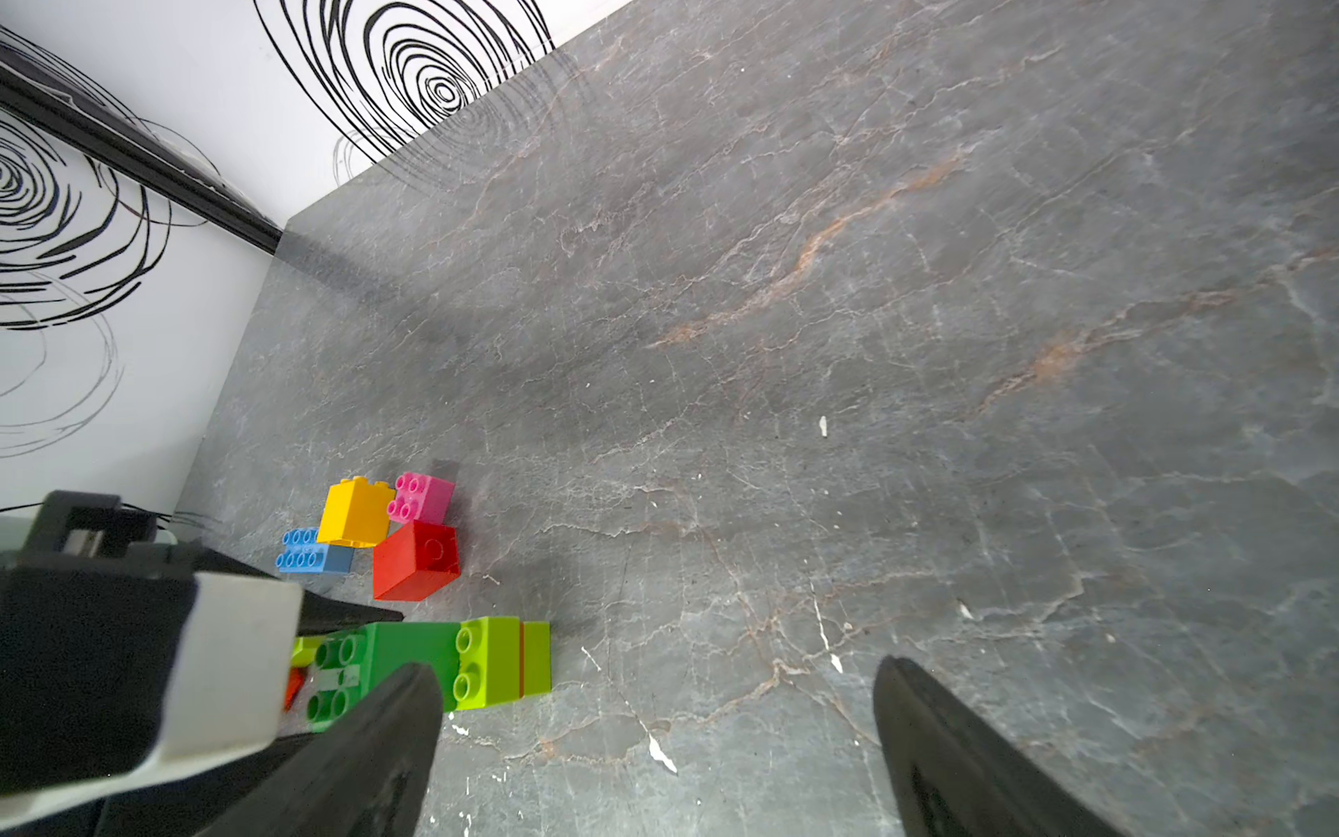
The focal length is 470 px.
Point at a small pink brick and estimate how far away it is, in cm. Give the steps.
Pixel: (425, 492)
Endpoints: (397, 494), (446, 509)
Size in pixels = sqrt((446 - 397)**2 + (509 - 494)**2) = 51 px
Physical size ~ 3.5 cm
Distance = focal length * physical size / size in pixels = 470 * 3.5 / 51 = 32.3 cm
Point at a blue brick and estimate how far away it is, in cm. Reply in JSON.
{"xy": [309, 556], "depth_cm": 34.9}
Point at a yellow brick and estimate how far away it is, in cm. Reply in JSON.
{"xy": [356, 521], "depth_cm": 32.8}
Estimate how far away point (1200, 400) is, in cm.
15.2
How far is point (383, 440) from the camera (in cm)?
38.7
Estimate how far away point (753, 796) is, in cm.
17.9
